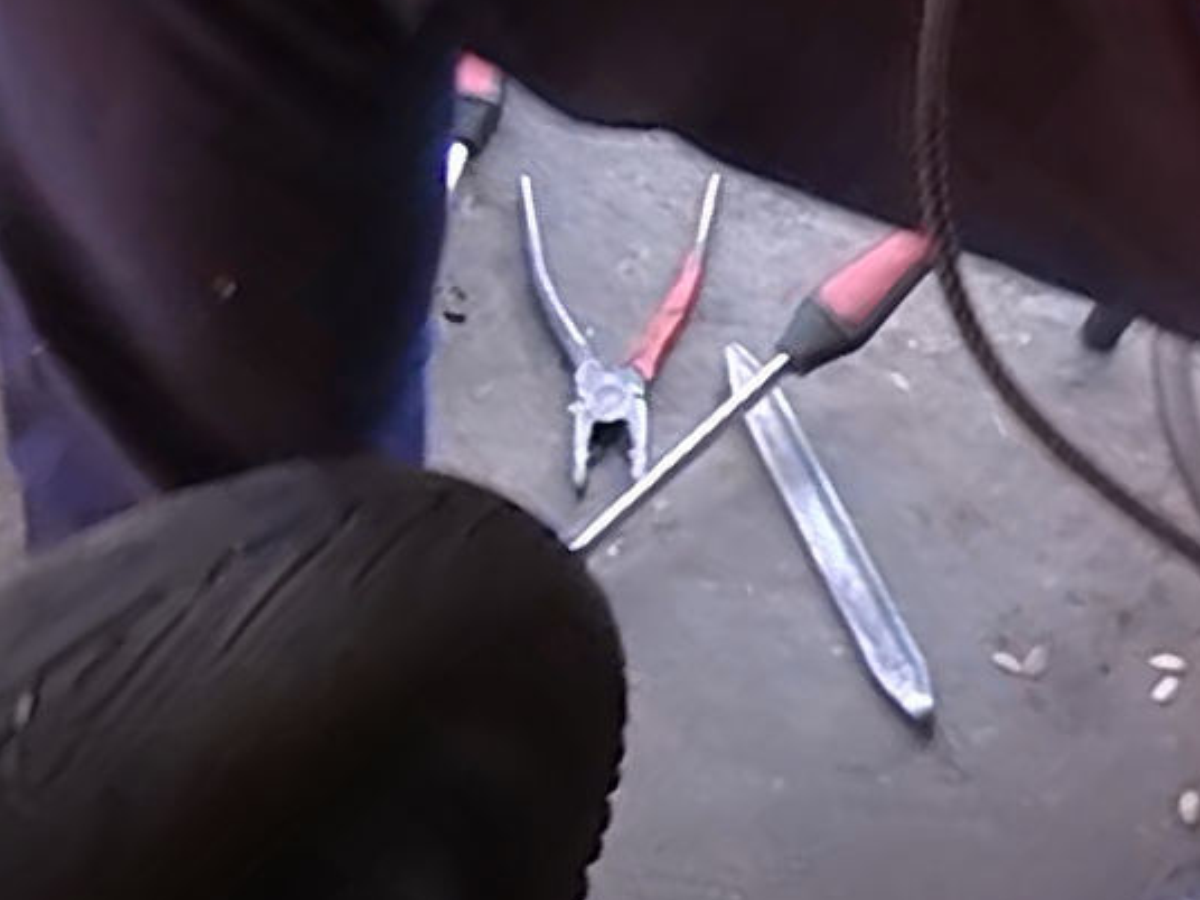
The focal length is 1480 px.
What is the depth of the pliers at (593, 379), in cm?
69.3
